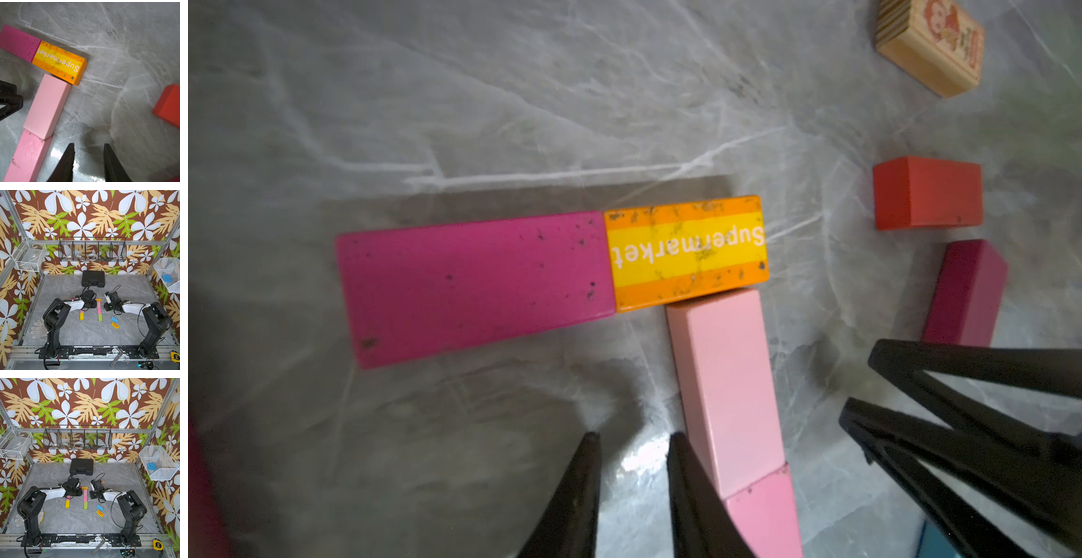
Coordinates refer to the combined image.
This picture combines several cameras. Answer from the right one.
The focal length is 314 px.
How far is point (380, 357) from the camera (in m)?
0.069
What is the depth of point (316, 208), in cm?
7.7
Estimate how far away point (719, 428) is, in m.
0.101
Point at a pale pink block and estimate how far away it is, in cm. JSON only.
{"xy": [725, 387], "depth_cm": 10.2}
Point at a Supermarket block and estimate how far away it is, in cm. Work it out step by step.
Pixel: (685, 252)
Endpoints: (682, 204), (694, 296)
Span in the image = sqrt((694 - 682)**2 + (296 - 204)**2) = 93 px
Actual span ~ 2.7 cm
Distance = focal length * actual span / span in the image = 314 * 2.7 / 93 = 9.1 cm
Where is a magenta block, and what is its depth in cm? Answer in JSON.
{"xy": [473, 285], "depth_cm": 7.6}
